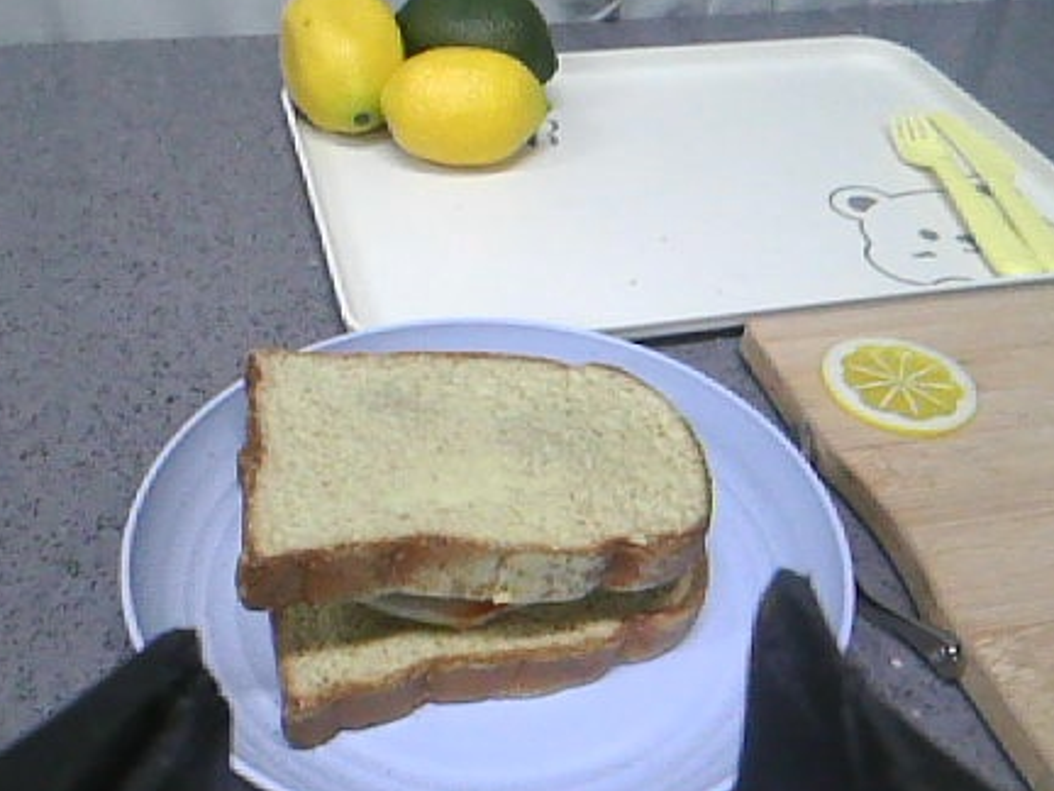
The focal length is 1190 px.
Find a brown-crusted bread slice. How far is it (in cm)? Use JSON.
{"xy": [484, 477], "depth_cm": 35.0}
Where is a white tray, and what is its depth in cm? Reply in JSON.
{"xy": [716, 184], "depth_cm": 60.8}
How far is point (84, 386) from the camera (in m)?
0.465
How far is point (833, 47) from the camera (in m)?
0.727
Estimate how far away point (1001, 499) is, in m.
0.419
